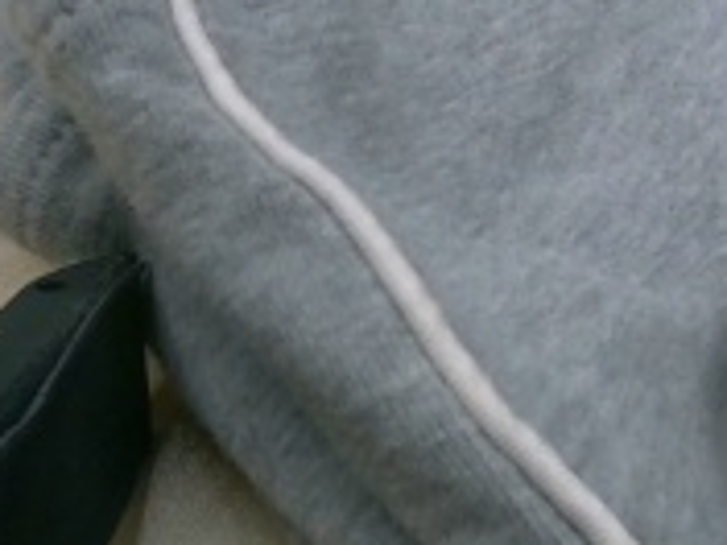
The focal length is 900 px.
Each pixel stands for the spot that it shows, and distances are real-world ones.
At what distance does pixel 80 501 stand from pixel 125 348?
0.047ft

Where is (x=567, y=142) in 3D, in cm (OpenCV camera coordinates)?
(2.5, -1.6, 10.7)

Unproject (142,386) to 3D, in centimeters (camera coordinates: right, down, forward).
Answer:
(-2.1, 1.1, 8.8)

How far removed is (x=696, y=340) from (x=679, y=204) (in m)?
0.018

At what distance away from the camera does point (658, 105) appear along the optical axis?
0.115m

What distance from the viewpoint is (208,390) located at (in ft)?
0.277

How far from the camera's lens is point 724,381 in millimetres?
93

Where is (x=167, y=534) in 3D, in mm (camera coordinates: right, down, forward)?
(-21, 28, 98)

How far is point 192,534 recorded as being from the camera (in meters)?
0.097

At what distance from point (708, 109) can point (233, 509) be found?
78mm

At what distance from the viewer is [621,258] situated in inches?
3.90

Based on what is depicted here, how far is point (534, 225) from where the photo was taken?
0.322 ft

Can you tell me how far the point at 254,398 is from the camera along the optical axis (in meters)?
0.083

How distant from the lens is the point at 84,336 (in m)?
0.076

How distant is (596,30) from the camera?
121mm

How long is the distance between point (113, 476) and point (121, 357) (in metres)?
0.011
